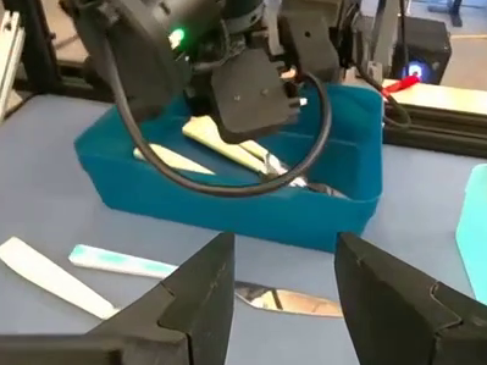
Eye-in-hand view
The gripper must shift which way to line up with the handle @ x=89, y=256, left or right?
left
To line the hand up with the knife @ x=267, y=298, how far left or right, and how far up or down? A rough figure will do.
left by 2 mm / down by 128 mm
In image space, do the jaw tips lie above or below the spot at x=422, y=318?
above
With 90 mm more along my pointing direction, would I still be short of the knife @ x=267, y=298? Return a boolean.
true
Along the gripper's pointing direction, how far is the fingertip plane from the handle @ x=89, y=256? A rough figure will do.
around 184 mm
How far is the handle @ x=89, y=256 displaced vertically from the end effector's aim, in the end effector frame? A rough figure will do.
down by 110 mm
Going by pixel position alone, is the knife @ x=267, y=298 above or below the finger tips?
below
